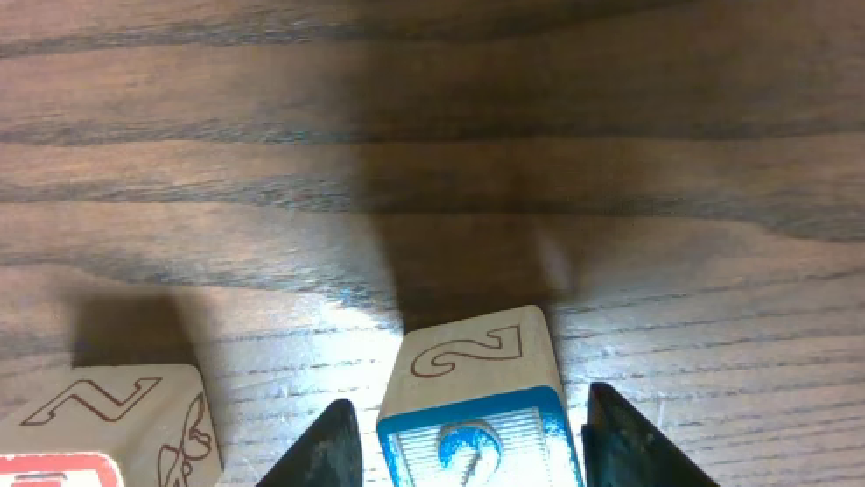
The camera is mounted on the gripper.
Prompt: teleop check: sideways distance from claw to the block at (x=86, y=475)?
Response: That's 62 mm left.

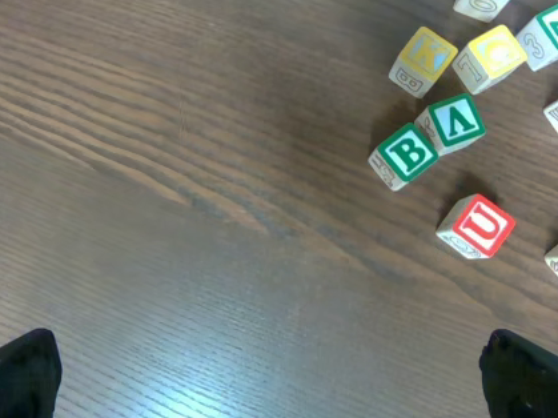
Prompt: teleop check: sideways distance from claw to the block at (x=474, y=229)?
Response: That's 130 mm right.

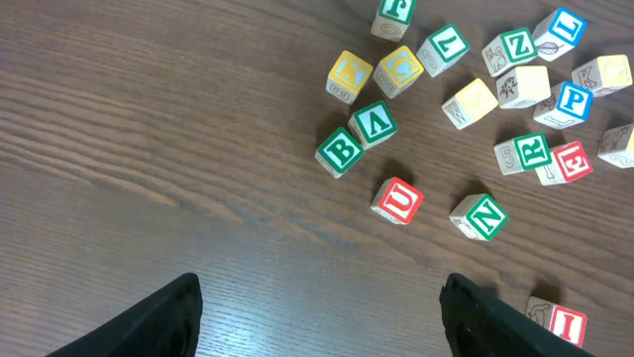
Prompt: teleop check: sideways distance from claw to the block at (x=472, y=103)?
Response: That's 135 mm right.

